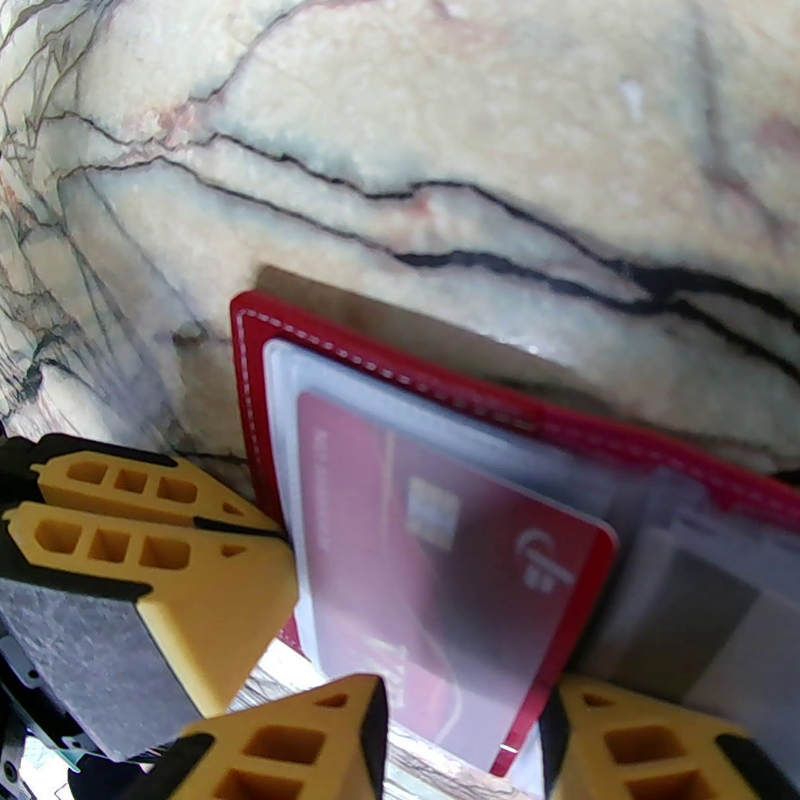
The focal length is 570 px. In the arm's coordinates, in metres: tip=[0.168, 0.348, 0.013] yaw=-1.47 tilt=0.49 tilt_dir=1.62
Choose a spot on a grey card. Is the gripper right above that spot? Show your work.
Grey card: pixel (739, 637)
Going straight down, the gripper lands at: (481, 654)
Gap right in the picture ≈ 0.039 m
Gap up in the picture ≈ 0.021 m
Picture right, in the arm's axes = (cos(yaw), sin(yaw)) = (cos(-1.47), sin(-1.47)) = (0.101, -0.995)
Picture up, in the arm's axes = (-sin(yaw), cos(yaw)) = (0.995, 0.101)
Move = gap right × picture right + gap up × picture up = 0.039 × (0.101, -0.995) + 0.021 × (0.995, 0.101) = (0.025, -0.037) m
Goal = tip + move = (0.168, 0.348) + (0.025, -0.037) = (0.193, 0.311) m
Distance to move = √(0.025² + (-0.037)²) = 0.045 m
Lined up (within 0.02 m)? 0.045 ≥ 0.02, so no
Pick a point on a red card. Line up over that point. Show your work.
Red card: pixel (421, 544)
Going straight down, the gripper lands at: (481, 654)
Gap right in the picture ≈ -0.012 m
Gap up in the picture ≈ 0.020 m
Picture right, in the arm's axes = (cos(yaw), sin(yaw)) = (cos(-1.47), sin(-1.47)) = (0.101, -0.995)
Picture up, in the arm's axes = (-sin(yaw), cos(yaw)) = (0.995, 0.101)
Move = gap right × picture right + gap up × picture up = -0.012 × (0.101, -0.995) + 0.020 × (0.995, 0.101) = (0.019, 0.014) m
Goal = tip + move = (0.168, 0.348) + (0.019, 0.014) = (0.187, 0.362) m
Distance to move = √(0.019² + 0.014²) = 0.024 m
Lined up before the move (within 0.02 m)? 0.024 ≥ 0.02, so no
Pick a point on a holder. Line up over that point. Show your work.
Holder: pixel (571, 426)
Going straight down, the gripper lands at: (481, 654)
Gap right in the picture ≈ 0.009 m
Gap up in the picture ≈ 0.045 m
Picture right, in the arm's axes = (cos(yaw), sin(yaw)) = (cos(-1.47), sin(-1.47)) = (0.101, -0.995)
Picture up, in the arm's axes = (-sin(yaw), cos(yaw)) = (0.995, 0.101)
Move = gap right × picture right + gap up × picture up = 0.009 × (0.101, -0.995) + 0.045 × (0.995, 0.101) = (0.046, -0.004) m
Goal = tip + move = (0.168, 0.348) + (0.046, -0.004) = (0.214, 0.344) m
Distance to move = √(0.046² + (-0.004)²) = 0.046 m
Lined up before the move (within 0.02 m)? 0.046 ≥ 0.02, so no
